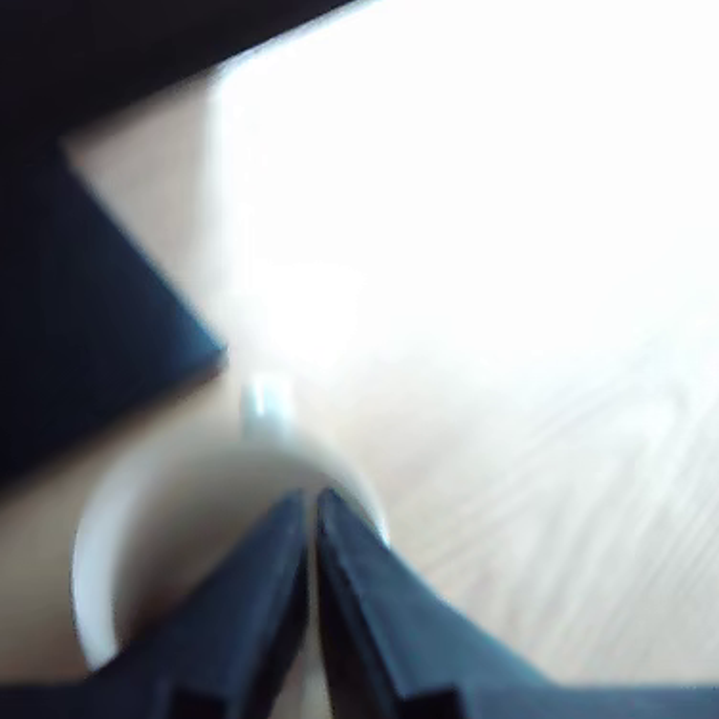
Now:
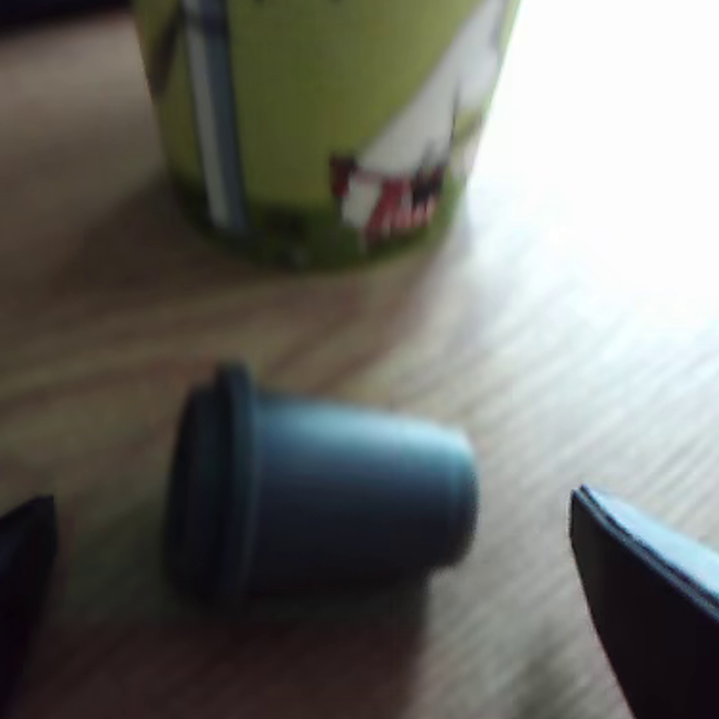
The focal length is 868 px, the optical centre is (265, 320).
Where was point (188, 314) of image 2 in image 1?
out of view
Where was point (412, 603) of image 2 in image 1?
out of view
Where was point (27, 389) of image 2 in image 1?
out of view
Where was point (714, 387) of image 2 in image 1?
out of view
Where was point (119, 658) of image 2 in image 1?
out of view
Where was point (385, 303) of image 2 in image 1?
out of view
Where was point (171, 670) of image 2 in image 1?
out of view
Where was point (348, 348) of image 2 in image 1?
out of view
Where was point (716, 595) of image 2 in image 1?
on the gripper
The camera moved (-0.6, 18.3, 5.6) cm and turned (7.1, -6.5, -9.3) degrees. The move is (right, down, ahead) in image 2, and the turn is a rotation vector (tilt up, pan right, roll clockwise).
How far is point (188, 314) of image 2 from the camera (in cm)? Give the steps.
Same point in image 1: out of view, so can't triangulate
Depth: about 17.9 cm
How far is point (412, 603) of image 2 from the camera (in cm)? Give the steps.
Same point in image 1: out of view, so can't triangulate
Depth: about 13.4 cm
